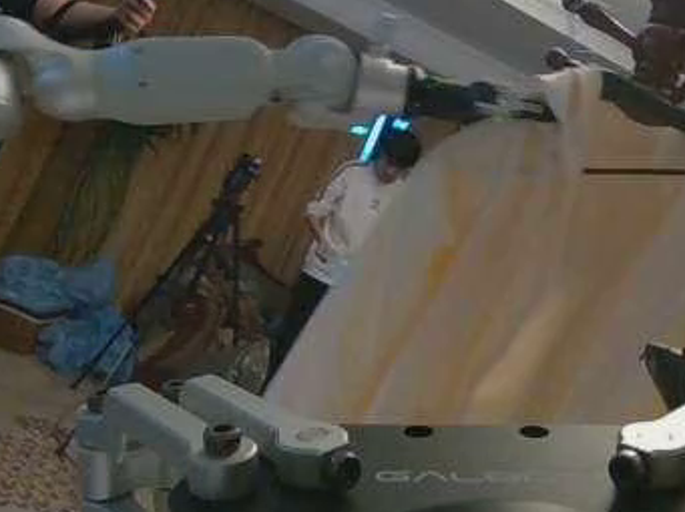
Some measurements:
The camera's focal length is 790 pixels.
From this vantage point, how far off is the spot at pixel (x=565, y=171)?
a: 127.3 centimetres b: 62.7 centimetres c: 89.4 centimetres d: 44.0 centimetres
-> c
Assess if the spot at pixel (x=99, y=332) is at a larger distance from the camera than the spot at pixel (x=517, y=115).
a: Yes b: No
-> a
Find which of the spot at pixel (x=159, y=55) and the spot at pixel (x=81, y=296) lies farther from the camera.
a: the spot at pixel (x=81, y=296) b: the spot at pixel (x=159, y=55)
-> a
Find the real distance, not the image one, between the spot at pixel (x=272, y=77) and the spot at pixel (x=565, y=171).
a: 116.8 centimetres b: 64.1 centimetres c: 212.7 centimetres d: 35.2 centimetres
-> d
How far away from the viewer does the spot at pixel (x=217, y=113) sit?
a: 177.1 centimetres b: 84.8 centimetres
-> b
Range to the spot at pixel (x=272, y=77)?
a: 59.2 centimetres b: 85.0 centimetres c: 121.9 centimetres
-> b
